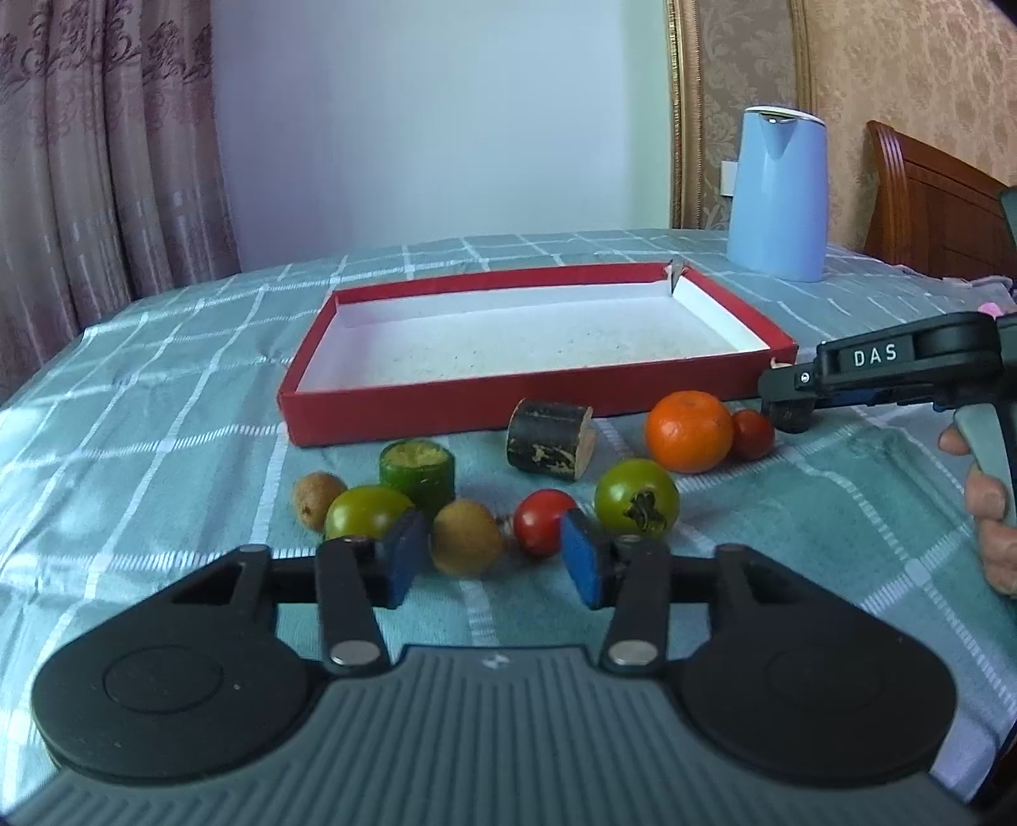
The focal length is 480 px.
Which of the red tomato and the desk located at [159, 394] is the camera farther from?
desk

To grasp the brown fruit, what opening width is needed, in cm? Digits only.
2.8

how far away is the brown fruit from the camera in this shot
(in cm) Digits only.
15.9

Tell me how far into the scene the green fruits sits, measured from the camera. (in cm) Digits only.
16.6

